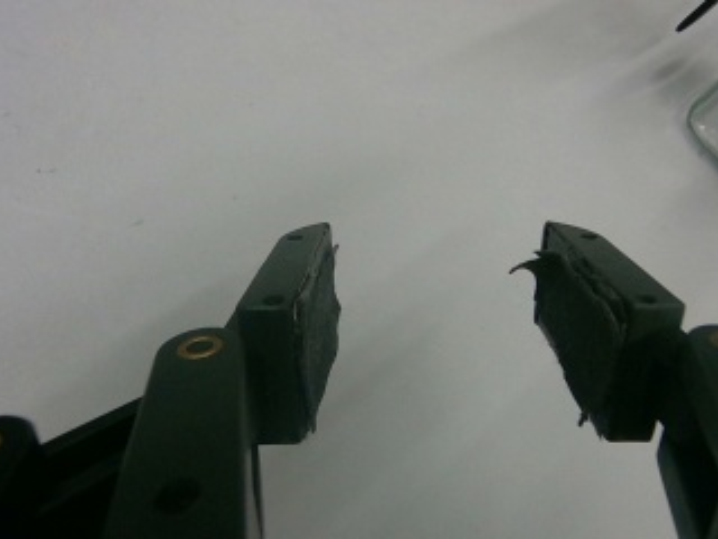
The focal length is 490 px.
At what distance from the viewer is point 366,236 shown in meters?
0.169

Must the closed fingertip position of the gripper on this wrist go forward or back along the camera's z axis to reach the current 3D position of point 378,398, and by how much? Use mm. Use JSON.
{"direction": "forward", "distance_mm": 36}

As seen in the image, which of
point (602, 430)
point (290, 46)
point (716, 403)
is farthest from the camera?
point (290, 46)

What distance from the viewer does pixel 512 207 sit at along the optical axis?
185mm

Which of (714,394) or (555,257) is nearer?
(714,394)

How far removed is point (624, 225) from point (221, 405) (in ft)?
0.600

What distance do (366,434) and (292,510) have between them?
2.8 cm

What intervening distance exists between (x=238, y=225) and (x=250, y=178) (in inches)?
0.74

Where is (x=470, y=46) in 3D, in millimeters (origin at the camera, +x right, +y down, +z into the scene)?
(51, -102, 219)

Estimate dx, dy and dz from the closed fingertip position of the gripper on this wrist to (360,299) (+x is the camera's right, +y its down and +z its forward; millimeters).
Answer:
(-20, 8, 49)

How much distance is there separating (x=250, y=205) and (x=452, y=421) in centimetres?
9.5

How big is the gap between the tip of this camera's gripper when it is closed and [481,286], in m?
0.062

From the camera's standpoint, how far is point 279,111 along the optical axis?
185 millimetres

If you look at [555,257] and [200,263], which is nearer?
[555,257]

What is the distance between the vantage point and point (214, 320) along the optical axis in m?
0.149

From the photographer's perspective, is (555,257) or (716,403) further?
(555,257)

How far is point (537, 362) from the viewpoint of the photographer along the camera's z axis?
6.26 inches

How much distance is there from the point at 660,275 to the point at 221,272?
16.5 centimetres

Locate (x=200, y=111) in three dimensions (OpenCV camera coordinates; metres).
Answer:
(-0.056, -0.056, 0.179)

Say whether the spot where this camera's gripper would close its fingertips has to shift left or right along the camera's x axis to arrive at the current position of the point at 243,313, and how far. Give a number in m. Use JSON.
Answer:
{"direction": "left", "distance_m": 0.038}

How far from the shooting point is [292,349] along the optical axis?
0.077m

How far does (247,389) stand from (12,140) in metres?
0.142

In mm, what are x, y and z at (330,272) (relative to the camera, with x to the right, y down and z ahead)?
(-6, 1, 103)

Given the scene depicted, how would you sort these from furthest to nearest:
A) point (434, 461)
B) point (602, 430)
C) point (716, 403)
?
point (434, 461)
point (602, 430)
point (716, 403)

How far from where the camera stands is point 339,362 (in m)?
0.149

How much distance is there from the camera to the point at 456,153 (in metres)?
0.191

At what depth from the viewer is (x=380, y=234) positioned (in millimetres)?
170
